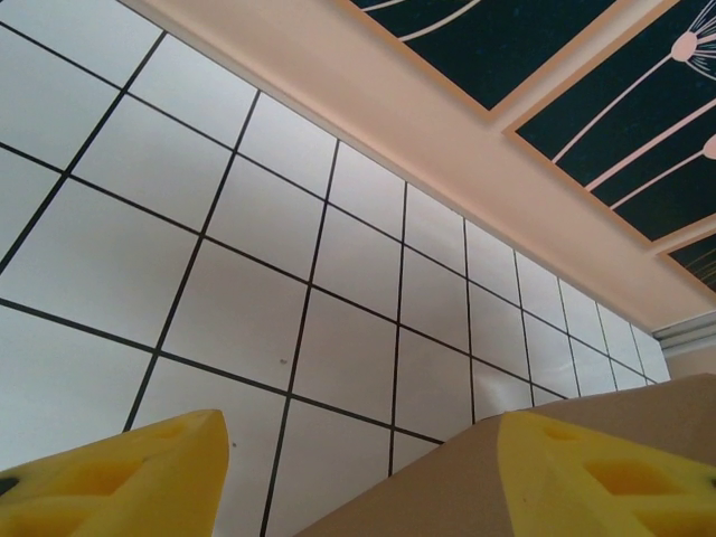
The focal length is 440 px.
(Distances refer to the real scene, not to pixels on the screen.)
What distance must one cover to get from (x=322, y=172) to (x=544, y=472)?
1.368ft

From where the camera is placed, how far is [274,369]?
33.4cm

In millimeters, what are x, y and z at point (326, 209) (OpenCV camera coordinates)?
(-30, -61, 442)

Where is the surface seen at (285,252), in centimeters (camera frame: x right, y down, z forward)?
(-6.1, -1.6, 38.9)

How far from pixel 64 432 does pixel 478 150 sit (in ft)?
1.621

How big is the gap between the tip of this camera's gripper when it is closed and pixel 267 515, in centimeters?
23.7

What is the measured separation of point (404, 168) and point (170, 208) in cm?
30.6

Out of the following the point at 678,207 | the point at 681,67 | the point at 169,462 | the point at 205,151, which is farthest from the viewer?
the point at 678,207

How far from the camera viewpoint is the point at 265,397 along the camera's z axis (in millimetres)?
321

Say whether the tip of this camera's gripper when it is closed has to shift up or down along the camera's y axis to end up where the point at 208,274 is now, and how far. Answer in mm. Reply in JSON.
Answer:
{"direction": "up", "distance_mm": 31}

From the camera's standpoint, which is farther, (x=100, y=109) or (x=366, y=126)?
(x=366, y=126)

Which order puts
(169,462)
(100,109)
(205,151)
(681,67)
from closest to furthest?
(169,462) < (100,109) < (205,151) < (681,67)

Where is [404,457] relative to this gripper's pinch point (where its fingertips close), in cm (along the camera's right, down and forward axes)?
(3.9, 12.1, 27.4)

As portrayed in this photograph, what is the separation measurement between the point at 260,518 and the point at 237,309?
0.144 m

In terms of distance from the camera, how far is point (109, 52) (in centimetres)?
37.1

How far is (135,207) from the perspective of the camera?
0.326m

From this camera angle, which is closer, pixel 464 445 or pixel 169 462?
pixel 169 462

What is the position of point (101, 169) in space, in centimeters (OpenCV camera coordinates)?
(-18.7, -7.5, 32.3)

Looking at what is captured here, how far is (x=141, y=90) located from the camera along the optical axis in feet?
1.227

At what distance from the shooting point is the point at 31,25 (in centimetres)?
34.1

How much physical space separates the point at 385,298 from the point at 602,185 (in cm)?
34.9

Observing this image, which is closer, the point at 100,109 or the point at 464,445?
the point at 100,109

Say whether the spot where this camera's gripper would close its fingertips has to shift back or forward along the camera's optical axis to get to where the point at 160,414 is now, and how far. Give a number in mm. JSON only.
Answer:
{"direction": "forward", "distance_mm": 182}

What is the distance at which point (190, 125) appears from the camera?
38.8cm

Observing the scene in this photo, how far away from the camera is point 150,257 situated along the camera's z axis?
12.45 inches

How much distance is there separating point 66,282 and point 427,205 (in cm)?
39.4

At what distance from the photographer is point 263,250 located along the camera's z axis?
376 mm
